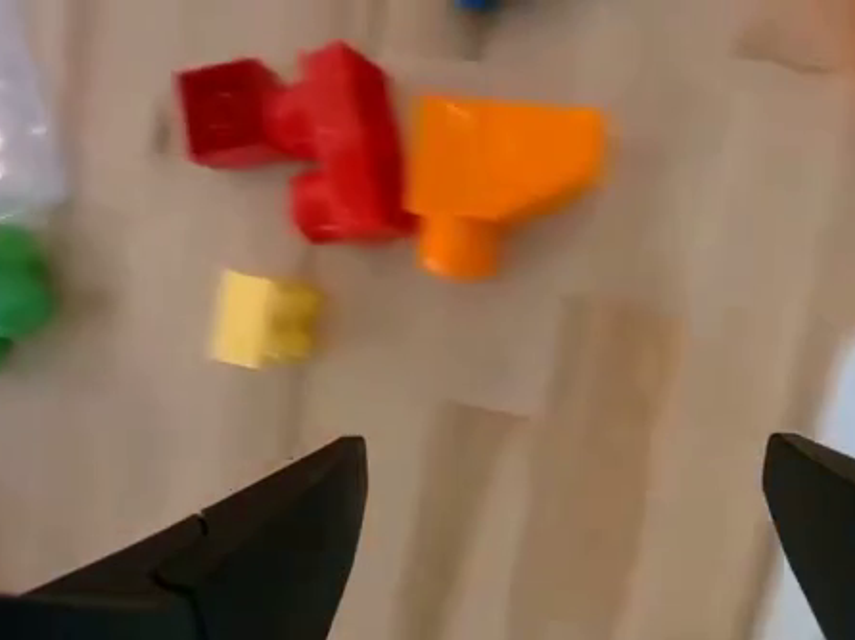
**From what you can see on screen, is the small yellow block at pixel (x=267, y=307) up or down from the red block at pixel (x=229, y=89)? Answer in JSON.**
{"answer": "down"}

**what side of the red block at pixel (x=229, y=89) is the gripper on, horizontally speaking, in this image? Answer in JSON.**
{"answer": "right"}

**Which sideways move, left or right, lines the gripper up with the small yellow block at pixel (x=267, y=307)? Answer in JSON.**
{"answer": "left"}

